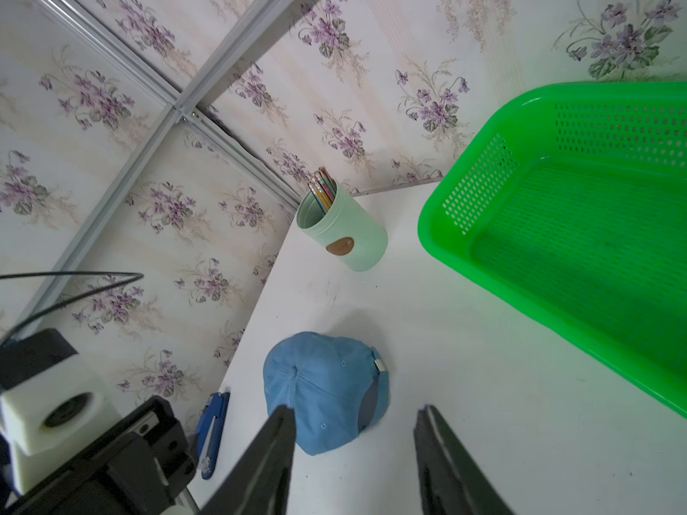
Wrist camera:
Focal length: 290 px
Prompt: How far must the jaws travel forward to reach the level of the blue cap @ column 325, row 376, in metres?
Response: 0.227 m

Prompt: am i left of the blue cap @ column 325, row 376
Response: nope

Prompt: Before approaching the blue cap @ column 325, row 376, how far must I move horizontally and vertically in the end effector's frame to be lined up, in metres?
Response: left: 0.036 m, down: 0.232 m

